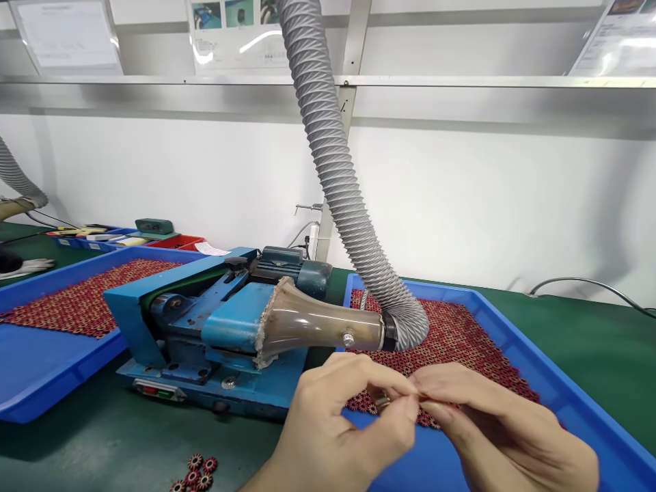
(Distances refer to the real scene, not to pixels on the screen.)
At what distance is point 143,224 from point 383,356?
3.702 ft

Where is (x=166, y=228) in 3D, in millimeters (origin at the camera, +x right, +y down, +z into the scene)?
(-737, -107, 926)

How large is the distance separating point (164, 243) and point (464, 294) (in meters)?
1.150

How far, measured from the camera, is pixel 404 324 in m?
0.325

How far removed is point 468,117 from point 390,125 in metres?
0.216

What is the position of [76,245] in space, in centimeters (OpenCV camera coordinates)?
(-103.6, 0.0, 81.1)

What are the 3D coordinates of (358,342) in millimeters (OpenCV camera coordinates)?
(44, 183, 308)

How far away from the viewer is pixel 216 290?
0.353 m

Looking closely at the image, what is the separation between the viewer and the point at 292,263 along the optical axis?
1.682 feet

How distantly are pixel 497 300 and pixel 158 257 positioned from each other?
1296 millimetres

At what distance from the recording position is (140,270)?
68.4 cm

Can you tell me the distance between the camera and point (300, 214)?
31.35 inches

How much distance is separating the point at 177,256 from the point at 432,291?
868 mm

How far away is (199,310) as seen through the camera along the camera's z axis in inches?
11.88

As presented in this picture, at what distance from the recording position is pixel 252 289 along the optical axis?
14.17 inches

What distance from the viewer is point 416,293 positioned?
2.186 feet

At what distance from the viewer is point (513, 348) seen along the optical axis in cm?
47.3

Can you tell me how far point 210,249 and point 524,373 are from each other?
72.6 cm
